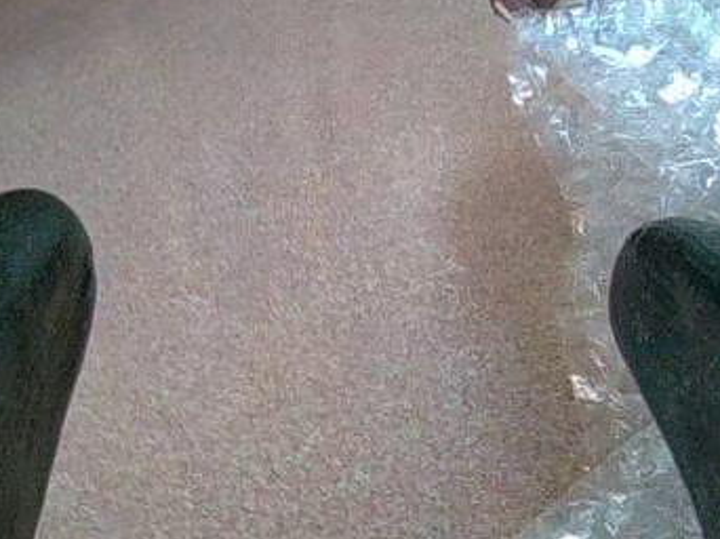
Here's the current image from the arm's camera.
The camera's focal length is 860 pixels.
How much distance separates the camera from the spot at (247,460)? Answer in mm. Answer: 141 mm
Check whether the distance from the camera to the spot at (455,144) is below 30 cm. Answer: yep
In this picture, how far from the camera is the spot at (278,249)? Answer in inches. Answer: 6.9 in
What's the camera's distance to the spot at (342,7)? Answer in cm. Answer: 25.3 cm
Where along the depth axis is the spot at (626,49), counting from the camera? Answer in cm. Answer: 13.5 cm
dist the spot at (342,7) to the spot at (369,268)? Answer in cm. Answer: 11.5 cm
